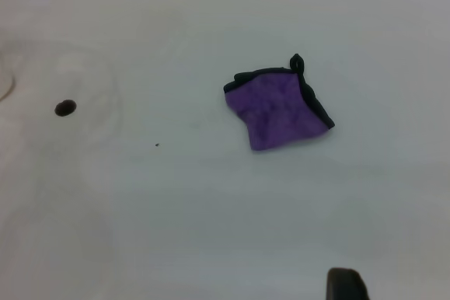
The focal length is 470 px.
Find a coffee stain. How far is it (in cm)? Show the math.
Pixel: (64, 106)
Endpoints: (56, 113), (74, 102)
Size in pixels = √((74 - 56)² + (113 - 102)²) = 21 px
True size ≈ 2.8 cm
Distance = focal length · true size / size in pixels = 470 · 2.8 / 21 = 62.7 cm
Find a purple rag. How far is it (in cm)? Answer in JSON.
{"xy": [277, 113], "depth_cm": 59.2}
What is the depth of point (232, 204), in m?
0.537
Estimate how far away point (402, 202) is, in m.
0.520
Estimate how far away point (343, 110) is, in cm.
59.6
